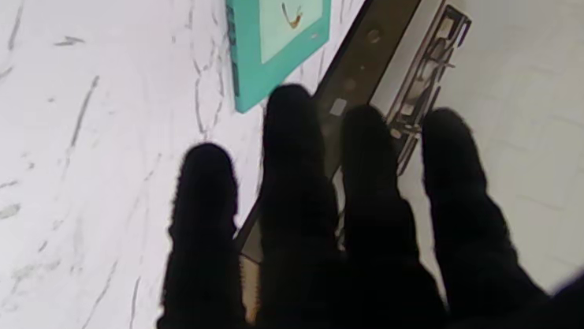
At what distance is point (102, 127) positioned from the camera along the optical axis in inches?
10.01

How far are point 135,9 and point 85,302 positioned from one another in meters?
0.189

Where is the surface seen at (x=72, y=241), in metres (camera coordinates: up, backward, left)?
(-0.044, -0.268, 0.125)

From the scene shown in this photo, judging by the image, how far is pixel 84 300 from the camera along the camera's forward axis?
300 millimetres

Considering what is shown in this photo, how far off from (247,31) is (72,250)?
19.3 centimetres

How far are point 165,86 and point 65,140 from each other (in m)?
0.076

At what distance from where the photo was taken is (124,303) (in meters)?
0.342

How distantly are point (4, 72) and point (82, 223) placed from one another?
0.106 metres

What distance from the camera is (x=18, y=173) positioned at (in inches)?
8.55

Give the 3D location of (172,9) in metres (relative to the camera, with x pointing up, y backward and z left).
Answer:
(0.096, -0.266, 0.072)

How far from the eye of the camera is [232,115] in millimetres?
385

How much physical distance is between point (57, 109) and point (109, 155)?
50 millimetres

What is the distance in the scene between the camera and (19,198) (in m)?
0.223

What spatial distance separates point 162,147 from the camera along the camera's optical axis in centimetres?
31.2

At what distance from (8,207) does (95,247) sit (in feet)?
0.252

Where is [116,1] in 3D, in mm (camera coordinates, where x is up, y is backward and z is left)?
(85, -227, 90)

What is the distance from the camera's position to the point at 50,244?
0.832ft

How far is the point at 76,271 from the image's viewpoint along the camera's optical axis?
28.1 cm
